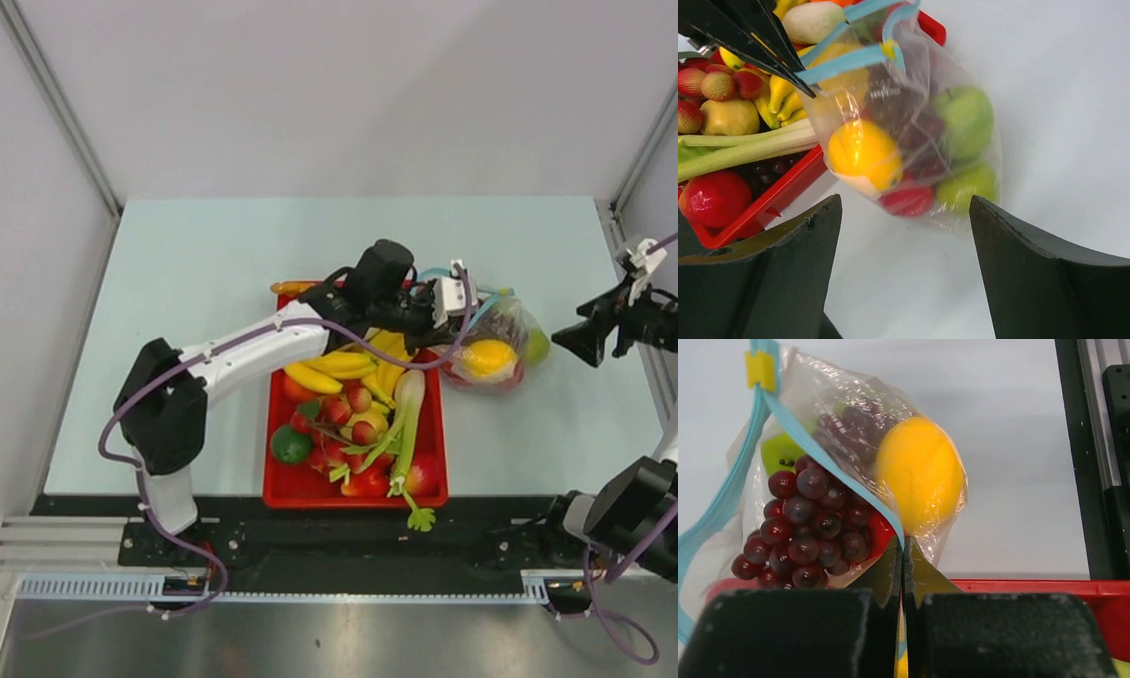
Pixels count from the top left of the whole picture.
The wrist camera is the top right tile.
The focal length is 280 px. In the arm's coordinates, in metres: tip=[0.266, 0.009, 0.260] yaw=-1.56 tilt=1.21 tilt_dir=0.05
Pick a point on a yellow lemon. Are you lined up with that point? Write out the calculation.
Yellow lemon: at (863, 151)
Going straight down, the gripper lands at: (926, 239)
Offset right in the picture ≈ -0.047 m
Offset up in the picture ≈ 0.066 m
Picture right, in the arm's axes = (cos(yaw), sin(yaw)) = (cos(-1.56), sin(-1.56)) = (0.011, -1.000)
Picture up, in the arm's axes = (-sin(yaw), cos(yaw)) = (1.000, 0.011)
Move = offset right × picture right + offset up × picture up = -0.047 × (0.011, -1.000) + 0.066 × (1.000, 0.011) = (0.065, 0.048) m
Goal = tip + move = (0.266, 0.009) + (0.065, 0.048) = (0.331, 0.057) m
Length of the move = √(0.065² + 0.048²) = 0.081 m
Lined up (within 0.02 m)? 0.081 ≥ 0.02, so no
